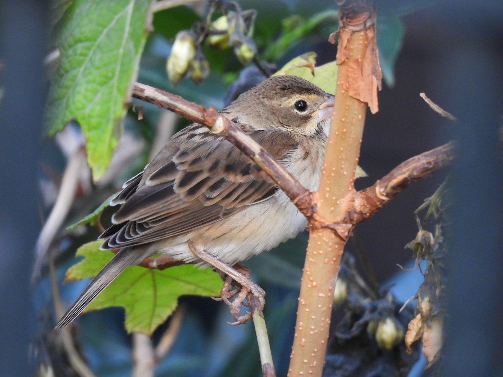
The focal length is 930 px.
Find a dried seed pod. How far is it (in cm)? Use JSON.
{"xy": [181, 55], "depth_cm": 36.2}
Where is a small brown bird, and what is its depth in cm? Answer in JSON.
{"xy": [219, 186], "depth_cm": 37.5}
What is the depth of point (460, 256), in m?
0.205
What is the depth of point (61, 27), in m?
0.253
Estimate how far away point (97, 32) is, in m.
0.244
